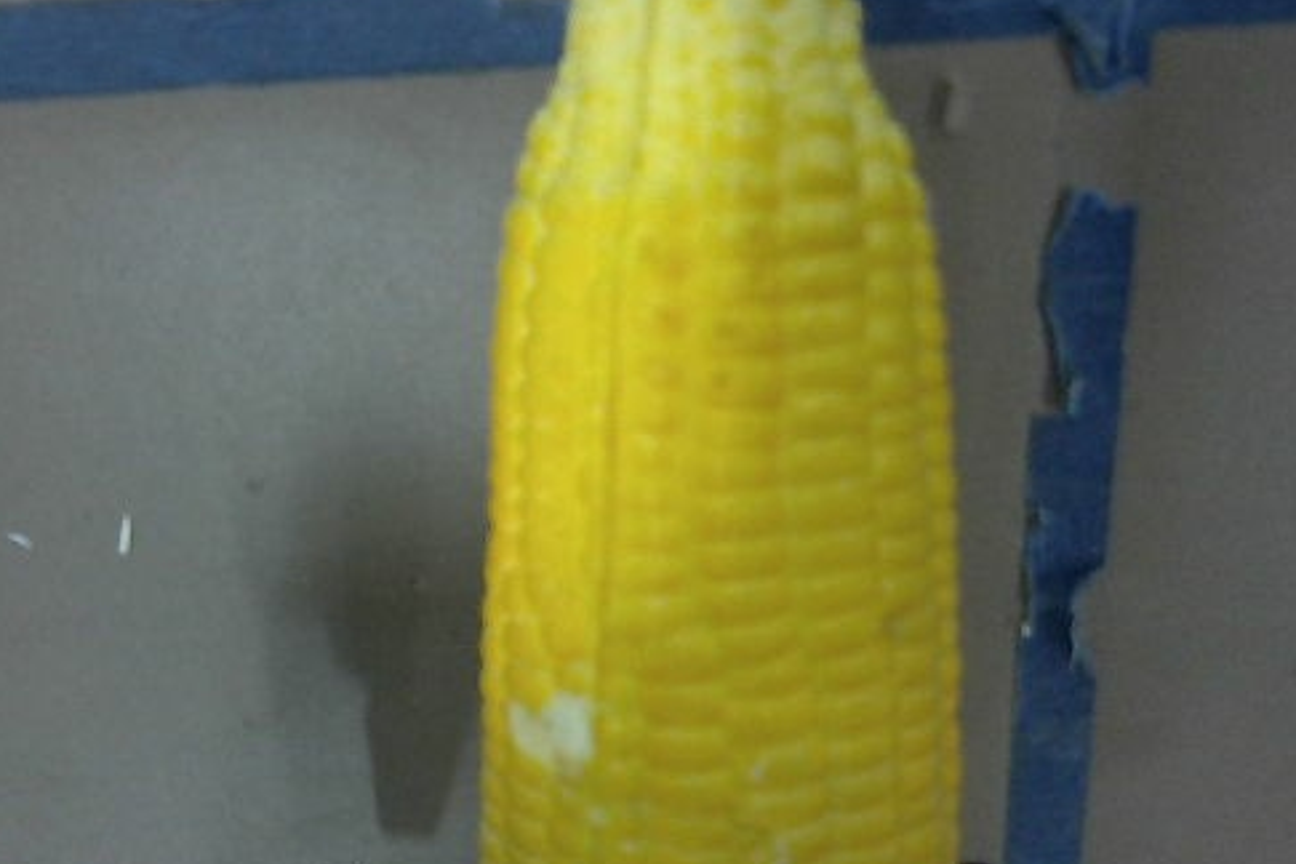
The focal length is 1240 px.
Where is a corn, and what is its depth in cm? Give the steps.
Position in the image: (721, 764)
Opposite edges: (492, 477), (950, 477)
Apparent size = 950 - 492 = 458 px
Actual size ~ 4.0 cm
Depth = focal length * actual size / apparent size = 1240 * 4.0 / 458 = 10.8 cm
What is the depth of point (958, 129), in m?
0.134
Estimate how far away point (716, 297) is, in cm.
9.7
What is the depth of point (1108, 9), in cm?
13.0
